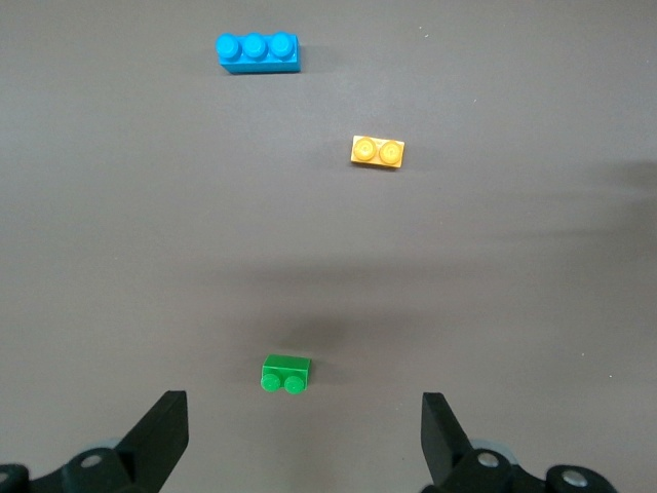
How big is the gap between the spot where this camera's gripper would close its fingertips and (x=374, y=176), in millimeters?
405

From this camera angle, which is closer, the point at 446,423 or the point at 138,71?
the point at 446,423

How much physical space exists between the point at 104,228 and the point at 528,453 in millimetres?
703

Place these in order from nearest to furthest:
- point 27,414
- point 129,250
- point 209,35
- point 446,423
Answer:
point 446,423 < point 209,35 < point 129,250 < point 27,414

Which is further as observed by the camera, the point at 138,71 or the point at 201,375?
the point at 201,375

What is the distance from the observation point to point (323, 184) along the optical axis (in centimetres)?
53.3

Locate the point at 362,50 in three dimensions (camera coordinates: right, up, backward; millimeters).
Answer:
(39, 253, -501)

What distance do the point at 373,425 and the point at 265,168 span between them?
0.407 metres

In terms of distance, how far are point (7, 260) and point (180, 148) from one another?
30.7 cm

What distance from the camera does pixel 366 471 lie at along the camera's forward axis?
611 millimetres

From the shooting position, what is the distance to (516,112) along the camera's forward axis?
1.664 ft

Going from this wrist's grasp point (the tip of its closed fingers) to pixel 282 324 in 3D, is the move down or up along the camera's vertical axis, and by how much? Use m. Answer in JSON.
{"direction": "down", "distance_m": 0.043}

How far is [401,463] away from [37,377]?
57.2 centimetres

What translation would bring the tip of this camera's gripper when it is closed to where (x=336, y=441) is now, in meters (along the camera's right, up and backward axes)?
(0.017, -0.227, -0.439)

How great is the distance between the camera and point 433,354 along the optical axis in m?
0.572

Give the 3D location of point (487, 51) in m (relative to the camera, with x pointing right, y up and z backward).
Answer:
(0.195, 0.250, -0.496)

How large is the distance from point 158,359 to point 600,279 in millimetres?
640

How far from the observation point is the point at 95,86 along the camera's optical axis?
0.521m

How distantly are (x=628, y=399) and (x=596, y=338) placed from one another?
0.108 m

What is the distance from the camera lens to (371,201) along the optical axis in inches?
21.07

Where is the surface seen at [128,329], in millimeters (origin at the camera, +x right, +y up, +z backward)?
(-299, -115, -582)

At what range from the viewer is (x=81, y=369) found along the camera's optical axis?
59.7cm

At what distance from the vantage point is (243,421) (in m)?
0.603

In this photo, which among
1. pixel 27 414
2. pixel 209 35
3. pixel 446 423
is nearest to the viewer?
pixel 446 423

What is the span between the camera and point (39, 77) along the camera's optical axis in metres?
0.521

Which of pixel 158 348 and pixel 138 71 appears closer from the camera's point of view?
pixel 138 71

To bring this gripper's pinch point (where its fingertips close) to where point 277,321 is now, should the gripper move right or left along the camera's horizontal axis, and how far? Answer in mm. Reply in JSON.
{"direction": "left", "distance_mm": 67}
